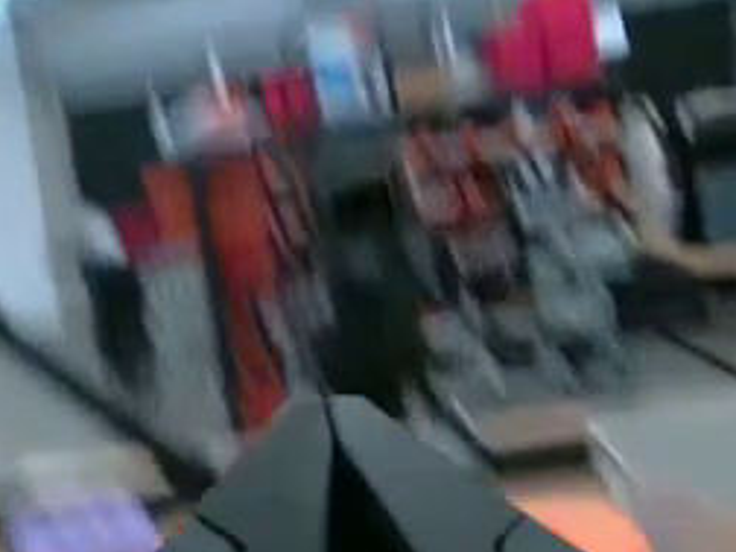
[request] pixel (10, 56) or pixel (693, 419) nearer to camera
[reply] Pixel (693, 419)
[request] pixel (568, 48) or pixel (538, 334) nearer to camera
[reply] Pixel (538, 334)
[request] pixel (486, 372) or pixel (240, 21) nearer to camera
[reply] Pixel (486, 372)
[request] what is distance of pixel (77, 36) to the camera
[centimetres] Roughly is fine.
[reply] 427 centimeters
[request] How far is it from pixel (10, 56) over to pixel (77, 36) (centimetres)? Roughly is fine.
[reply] 34 centimeters
